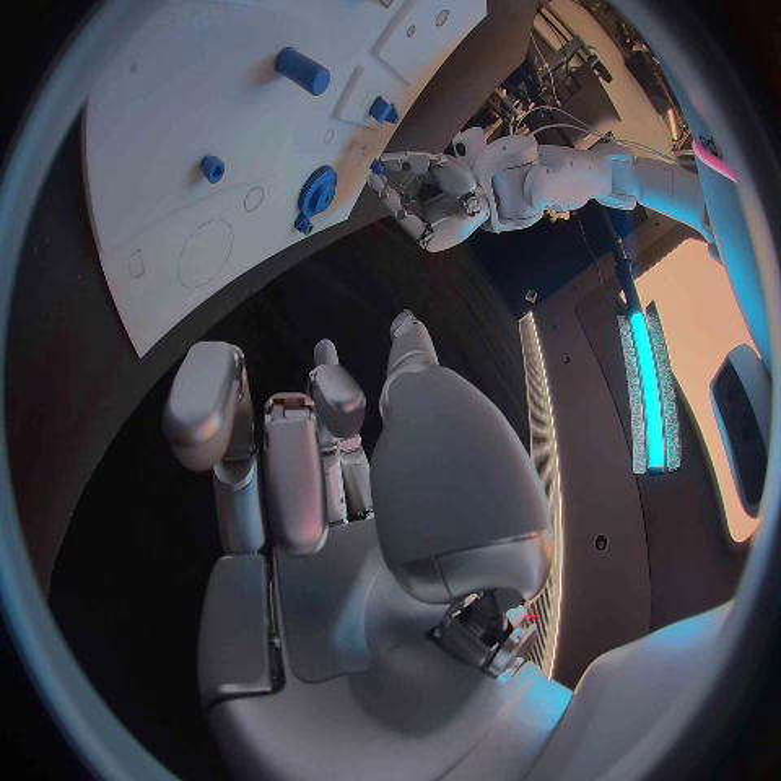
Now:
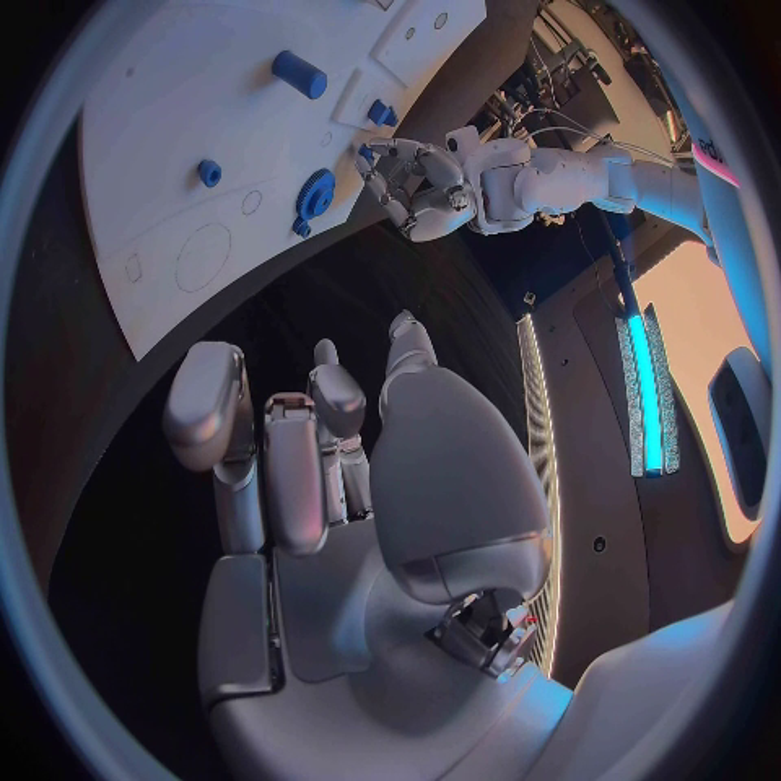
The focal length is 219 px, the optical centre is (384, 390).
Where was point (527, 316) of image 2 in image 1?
[529, 314]
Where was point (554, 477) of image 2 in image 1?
[555, 473]
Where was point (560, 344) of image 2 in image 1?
[561, 341]
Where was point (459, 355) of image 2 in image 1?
[460, 352]
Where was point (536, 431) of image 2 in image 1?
[537, 428]
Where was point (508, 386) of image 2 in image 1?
[509, 384]
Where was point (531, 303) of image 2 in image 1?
[533, 301]
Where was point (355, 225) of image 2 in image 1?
[356, 222]
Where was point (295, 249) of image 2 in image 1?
[297, 246]
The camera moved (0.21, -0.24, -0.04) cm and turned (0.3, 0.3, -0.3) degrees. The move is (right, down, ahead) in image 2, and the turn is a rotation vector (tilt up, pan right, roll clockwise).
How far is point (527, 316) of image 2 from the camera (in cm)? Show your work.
Same point in image 1: (529, 314)
Lens distortion: too large to triangulate
Depth ≈ 288.0 cm
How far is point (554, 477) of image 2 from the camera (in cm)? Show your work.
Same point in image 1: (555, 473)
Lens distortion: too large to triangulate
Depth ≈ 160.6 cm
